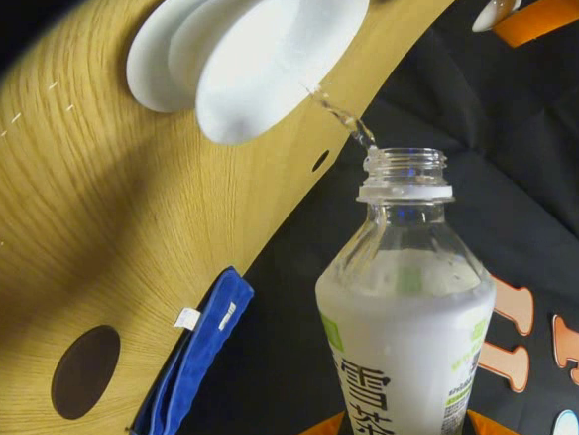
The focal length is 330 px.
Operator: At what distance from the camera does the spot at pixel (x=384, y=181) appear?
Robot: 87 mm from the camera.
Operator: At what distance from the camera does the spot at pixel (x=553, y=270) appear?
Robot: 687 mm from the camera.
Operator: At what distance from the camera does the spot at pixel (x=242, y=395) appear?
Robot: 450 mm from the camera.
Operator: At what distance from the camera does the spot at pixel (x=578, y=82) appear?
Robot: 595 mm from the camera.
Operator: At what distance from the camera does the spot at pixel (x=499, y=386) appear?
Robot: 467 mm from the camera.
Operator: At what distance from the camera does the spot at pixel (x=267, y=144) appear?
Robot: 340 mm from the camera.
